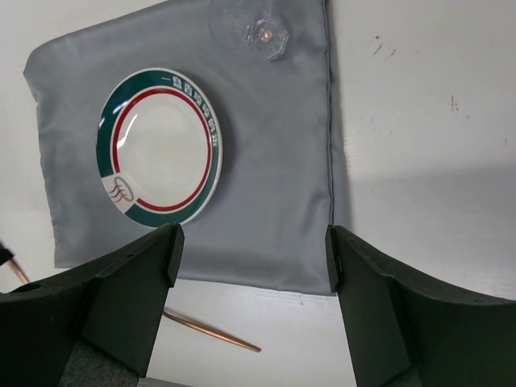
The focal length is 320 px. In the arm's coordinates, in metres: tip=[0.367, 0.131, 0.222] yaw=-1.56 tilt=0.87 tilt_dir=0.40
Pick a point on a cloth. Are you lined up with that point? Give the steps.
Cloth: at (256, 235)
Going straight down, the gripper lands at: (338, 194)
Gap right in the image ≈ -0.095 m
Gap up in the image ≈ -0.053 m
Image right, in the arm's axes = (cos(yaw), sin(yaw)) = (cos(-1.56), sin(-1.56)) = (0.011, -1.000)
Image up, in the arm's axes = (-sin(yaw), cos(yaw)) = (1.000, 0.011)
Move = gap right × image right + gap up × image up = -0.095 × (0.011, -1.000) + (-0.053) × (1.000, 0.011) = (-0.054, 0.094) m
New position = tip + move = (0.367, 0.131) + (-0.054, 0.094) = (0.313, 0.225) m
Length of the move = √((-0.054)² + 0.094²) = 0.108 m
Lined up (within 0.02 m)? 0.108 ≥ 0.02, so no
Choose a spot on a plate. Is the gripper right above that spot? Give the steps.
Plate: at (160, 140)
Going straight down, the gripper lands at: (338, 194)
Gap right in the image ≈ -0.230 m
Gap up in the image ≈ 0.061 m
Image right, in the arm's axes = (cos(yaw), sin(yaw)) = (cos(-1.56), sin(-1.56)) = (0.011, -1.000)
Image up, in the arm's axes = (-sin(yaw), cos(yaw)) = (1.000, 0.011)
Move = gap right × image right + gap up × image up = -0.230 × (0.011, -1.000) + 0.061 × (1.000, 0.011) = (0.058, 0.231) m
New position = tip + move = (0.367, 0.131) + (0.058, 0.231) = (0.425, 0.362) m
Length of the move = √(0.058² + 0.231²) = 0.238 m
Lined up (within 0.02 m)? 0.238 ≥ 0.02, so no
